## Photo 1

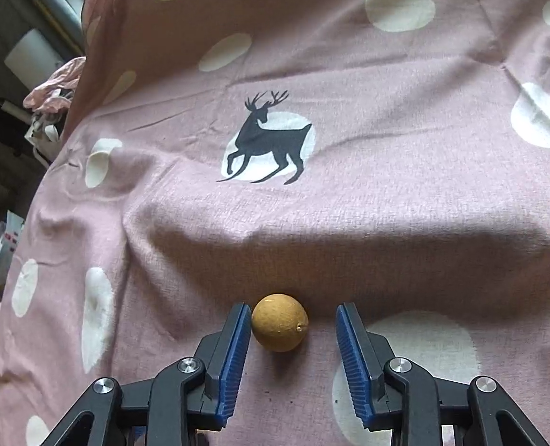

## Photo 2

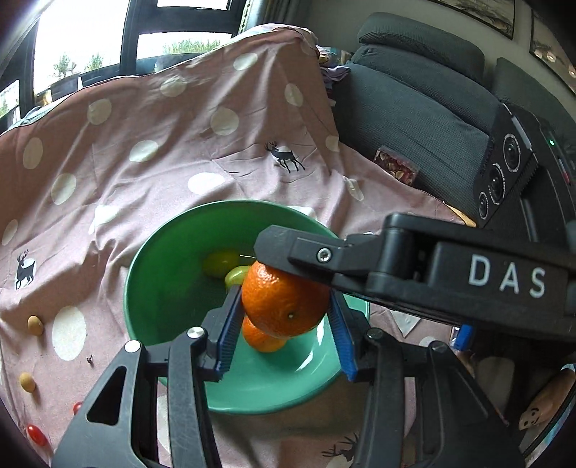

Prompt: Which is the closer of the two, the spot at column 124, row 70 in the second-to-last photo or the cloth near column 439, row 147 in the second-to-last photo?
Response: the cloth near column 439, row 147 in the second-to-last photo

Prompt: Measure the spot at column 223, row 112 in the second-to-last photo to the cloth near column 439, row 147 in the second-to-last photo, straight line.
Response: 17.1 cm

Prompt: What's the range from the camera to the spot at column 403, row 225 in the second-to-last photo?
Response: 10.8 cm

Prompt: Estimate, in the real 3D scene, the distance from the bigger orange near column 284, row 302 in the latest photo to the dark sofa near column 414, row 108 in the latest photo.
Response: 71.4 cm

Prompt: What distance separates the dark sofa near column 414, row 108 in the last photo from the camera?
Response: 51.7 cm

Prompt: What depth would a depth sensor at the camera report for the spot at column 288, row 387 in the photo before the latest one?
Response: 12.3 cm

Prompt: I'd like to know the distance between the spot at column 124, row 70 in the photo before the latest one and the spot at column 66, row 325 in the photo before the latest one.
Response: 38.5 cm

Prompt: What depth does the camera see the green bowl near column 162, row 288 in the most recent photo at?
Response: 19.1 cm

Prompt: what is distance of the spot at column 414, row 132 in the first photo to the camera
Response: 15.9 cm

